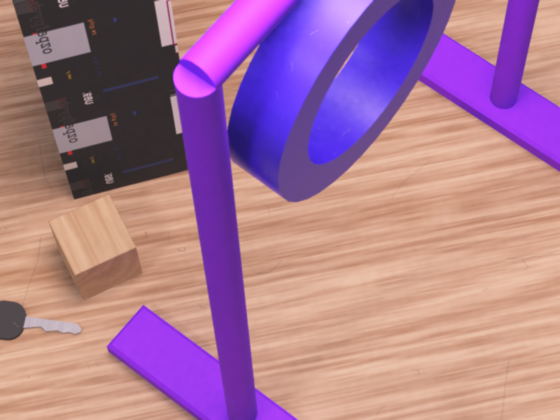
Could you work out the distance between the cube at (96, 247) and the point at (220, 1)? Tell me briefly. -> ~18.9 centimeters
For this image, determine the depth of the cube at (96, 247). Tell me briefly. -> 84.0 centimeters, roughly.
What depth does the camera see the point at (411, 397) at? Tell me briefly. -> 83.7 centimeters.
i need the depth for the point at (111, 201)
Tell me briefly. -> 85.2 centimeters, roughly.
